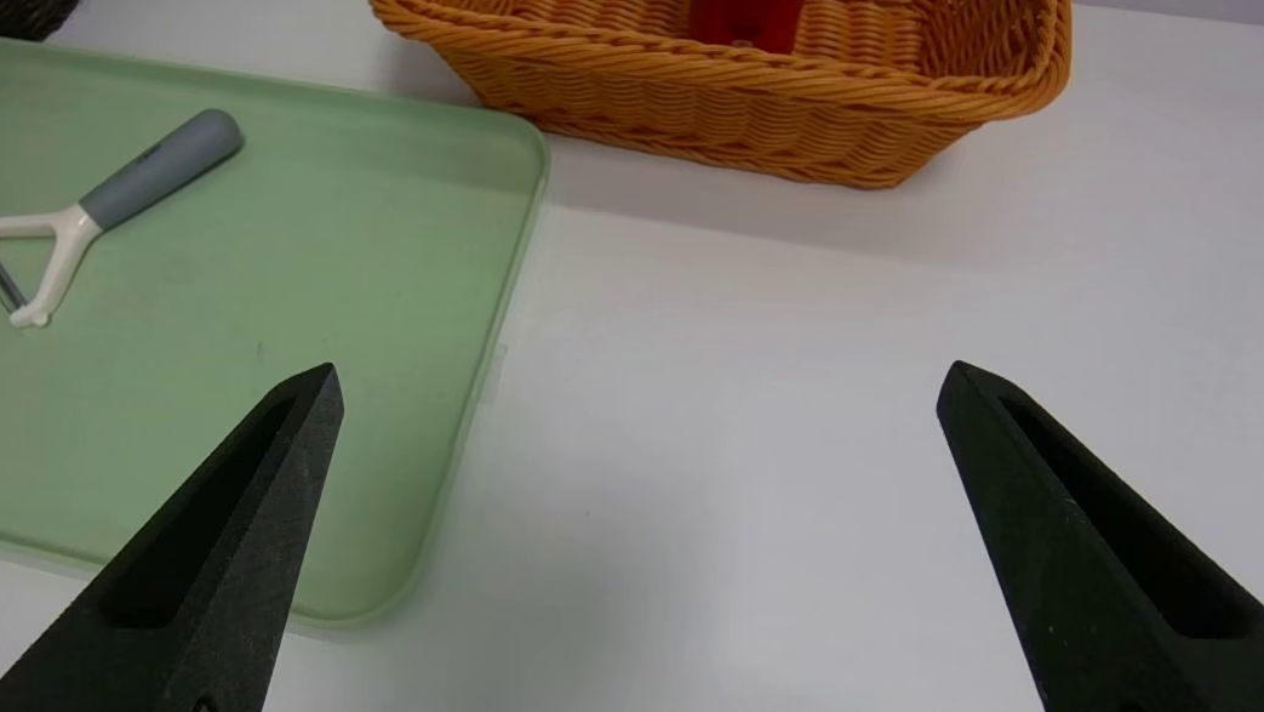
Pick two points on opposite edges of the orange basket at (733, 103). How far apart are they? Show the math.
Actual size ~ 26.0 cm
Edge pixels: (468, 84), (1067, 84)
Size in pixels = 1067 - 468 = 599 px
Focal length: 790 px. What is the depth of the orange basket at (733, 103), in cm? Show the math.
Distance = focal length * actual size / size in pixels = 790 * 26.0 / 599 = 34.3 cm
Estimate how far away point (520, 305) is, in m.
0.369
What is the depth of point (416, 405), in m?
0.344
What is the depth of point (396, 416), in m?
0.343
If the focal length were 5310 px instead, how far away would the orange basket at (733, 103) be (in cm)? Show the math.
Distance = focal length * actual size / size in pixels = 5310 * 26.0 / 599 = 230.5 cm
